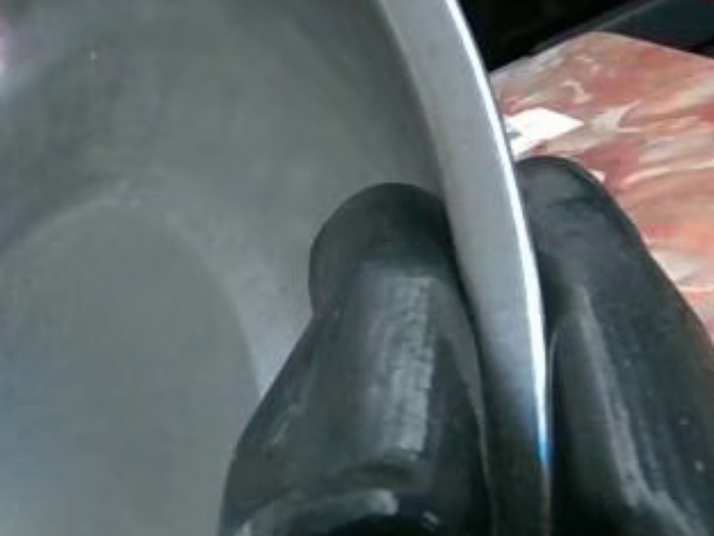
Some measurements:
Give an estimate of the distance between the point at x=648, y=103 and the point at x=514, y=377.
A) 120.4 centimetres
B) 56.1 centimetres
B
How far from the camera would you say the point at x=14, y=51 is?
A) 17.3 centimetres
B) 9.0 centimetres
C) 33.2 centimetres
A
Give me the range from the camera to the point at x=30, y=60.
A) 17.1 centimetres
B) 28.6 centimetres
A
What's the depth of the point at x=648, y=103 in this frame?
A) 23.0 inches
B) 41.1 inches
A
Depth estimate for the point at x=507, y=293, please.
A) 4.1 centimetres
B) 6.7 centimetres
B
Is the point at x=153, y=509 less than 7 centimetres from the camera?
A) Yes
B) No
B
